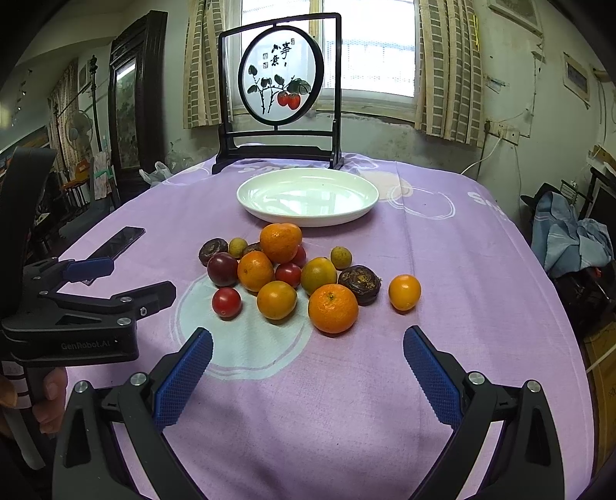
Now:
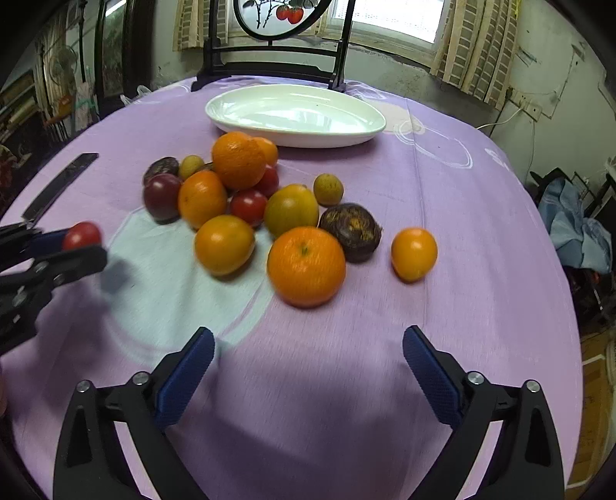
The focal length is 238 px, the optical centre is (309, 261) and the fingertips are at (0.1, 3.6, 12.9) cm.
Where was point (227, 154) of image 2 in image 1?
[273, 240]
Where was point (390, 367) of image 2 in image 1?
[396, 367]
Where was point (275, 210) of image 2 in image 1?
[308, 275]
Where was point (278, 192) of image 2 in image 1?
[308, 263]
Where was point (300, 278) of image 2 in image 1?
[331, 313]
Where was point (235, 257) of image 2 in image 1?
[286, 307]
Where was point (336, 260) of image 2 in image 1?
[351, 301]
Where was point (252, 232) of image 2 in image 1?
[294, 290]
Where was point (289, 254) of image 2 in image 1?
[322, 300]
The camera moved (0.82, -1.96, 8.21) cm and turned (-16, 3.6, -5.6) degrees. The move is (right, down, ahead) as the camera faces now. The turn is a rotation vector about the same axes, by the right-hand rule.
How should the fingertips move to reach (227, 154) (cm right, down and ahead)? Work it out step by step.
In image 1: (273, 240)
Lens distortion: too large to triangulate
Depth by eye: about 14.2 cm
Right of the camera: about -5.5 cm
Down from the camera: about -7.3 cm
From the fingertips = (right, down, depth) - fingertips = (-5.5, -7.3, 14.2) - (0.1, 3.6, 12.9) = (-5.6, -10.9, 1.3) cm
Between the fingers? no
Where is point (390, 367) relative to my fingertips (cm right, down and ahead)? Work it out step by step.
In image 1: (396, 367)
Lens distortion: too large to triangulate
Depth by eye: about 12.6 cm
Right of the camera: about 4.9 cm
Down from the camera: about 6.3 cm
From the fingertips = (right, down, depth) - fingertips = (4.9, 6.3, 12.6) - (0.1, 3.6, 12.9) = (4.8, 2.7, -0.3) cm
Between the fingers? no
